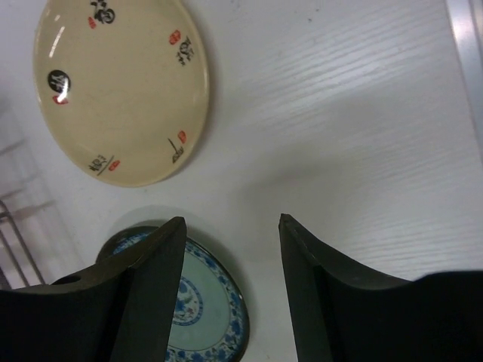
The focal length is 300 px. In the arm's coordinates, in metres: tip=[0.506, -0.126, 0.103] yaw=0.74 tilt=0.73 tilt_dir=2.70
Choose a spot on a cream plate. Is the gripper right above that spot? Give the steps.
Cream plate: at (121, 87)
Spot straight below the gripper: (266, 191)
Offset right in the image ≈ -0.114 m
Offset up in the image ≈ 0.076 m
Image right, in the arm's axes = (cos(yaw), sin(yaw)) = (cos(0.74), sin(0.74)) = (0.738, 0.674)
Image up, in the arm's axes = (-sin(yaw), cos(yaw)) = (-0.674, 0.738)
Move = offset right × image right + offset up × image up = -0.114 × (0.738, 0.674) + 0.076 × (-0.674, 0.738) = (-0.135, -0.021) m
New position = tip + move = (0.506, -0.126) + (-0.135, -0.021) = (0.371, -0.147) m
Distance to move = √((-0.135)² + (-0.021)²) = 0.137 m
Lined up (within 0.02 m)? 0.137 ≥ 0.02, so no
